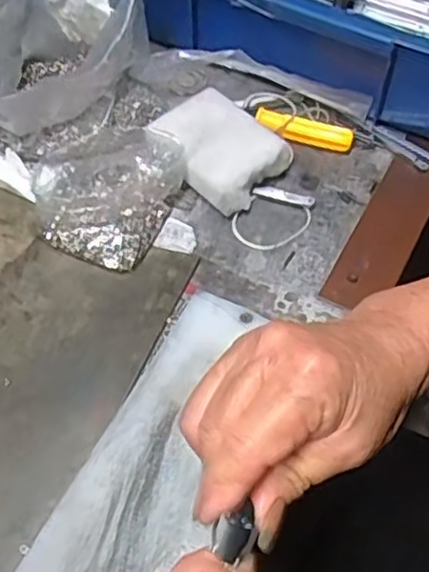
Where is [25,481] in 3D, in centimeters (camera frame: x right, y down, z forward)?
(-9.6, 10.0, 33.4)

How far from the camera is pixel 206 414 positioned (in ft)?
0.839

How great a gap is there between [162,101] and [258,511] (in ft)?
1.077

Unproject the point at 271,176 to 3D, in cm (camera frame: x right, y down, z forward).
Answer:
(3.8, -7.1, 44.7)

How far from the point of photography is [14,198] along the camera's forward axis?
442 mm

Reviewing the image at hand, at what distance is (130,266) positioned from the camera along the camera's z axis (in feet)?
1.339

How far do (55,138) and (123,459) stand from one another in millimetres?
233

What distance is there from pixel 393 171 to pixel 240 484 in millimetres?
294

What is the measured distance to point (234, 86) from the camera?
50.5 centimetres

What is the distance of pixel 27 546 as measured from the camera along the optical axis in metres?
0.314

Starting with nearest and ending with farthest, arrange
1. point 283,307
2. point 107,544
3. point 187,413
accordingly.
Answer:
1. point 187,413
2. point 107,544
3. point 283,307

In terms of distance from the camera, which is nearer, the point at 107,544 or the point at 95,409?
the point at 107,544

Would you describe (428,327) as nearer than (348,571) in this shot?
Yes

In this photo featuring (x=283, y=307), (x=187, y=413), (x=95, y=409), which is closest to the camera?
(x=187, y=413)

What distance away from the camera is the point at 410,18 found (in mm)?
453

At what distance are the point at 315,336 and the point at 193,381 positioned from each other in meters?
0.127

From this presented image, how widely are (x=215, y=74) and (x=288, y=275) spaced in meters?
0.179

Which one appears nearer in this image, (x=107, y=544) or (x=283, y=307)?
(x=107, y=544)

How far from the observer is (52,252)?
41.6 centimetres

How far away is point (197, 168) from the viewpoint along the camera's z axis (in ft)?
1.416

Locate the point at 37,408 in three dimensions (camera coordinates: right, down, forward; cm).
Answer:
(-9.5, 6.6, 35.7)

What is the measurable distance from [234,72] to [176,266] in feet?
0.548

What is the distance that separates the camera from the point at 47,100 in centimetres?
44.2
